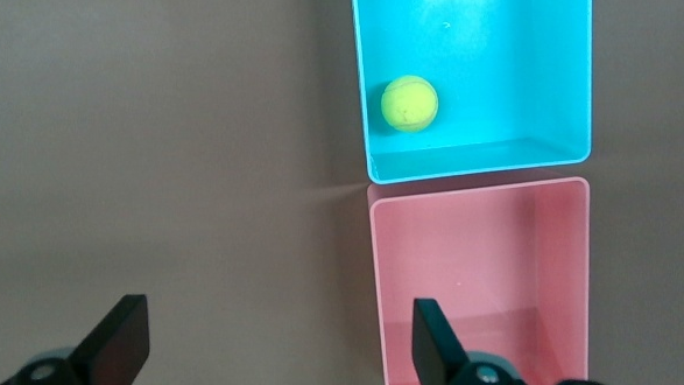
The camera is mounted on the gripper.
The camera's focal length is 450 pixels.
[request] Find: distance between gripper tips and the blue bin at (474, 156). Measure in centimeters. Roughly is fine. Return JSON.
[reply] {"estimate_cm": 40}
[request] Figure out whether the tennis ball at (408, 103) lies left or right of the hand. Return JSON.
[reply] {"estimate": "right"}
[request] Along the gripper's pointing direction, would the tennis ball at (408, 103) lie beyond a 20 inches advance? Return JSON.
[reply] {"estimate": false}
